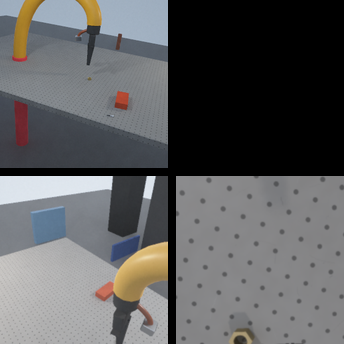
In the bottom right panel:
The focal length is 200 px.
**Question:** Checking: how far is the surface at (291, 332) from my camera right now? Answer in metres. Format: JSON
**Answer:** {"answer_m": 0.190}

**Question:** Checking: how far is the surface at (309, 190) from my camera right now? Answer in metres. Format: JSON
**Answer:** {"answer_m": 0.185}

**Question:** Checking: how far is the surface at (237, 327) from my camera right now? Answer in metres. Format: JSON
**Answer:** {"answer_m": 0.202}

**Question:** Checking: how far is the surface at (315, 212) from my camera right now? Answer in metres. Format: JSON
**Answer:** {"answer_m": 0.184}

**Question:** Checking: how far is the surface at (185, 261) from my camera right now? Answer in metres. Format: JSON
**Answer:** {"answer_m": 0.211}

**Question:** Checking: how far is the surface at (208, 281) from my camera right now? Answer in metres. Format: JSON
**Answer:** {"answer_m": 0.207}

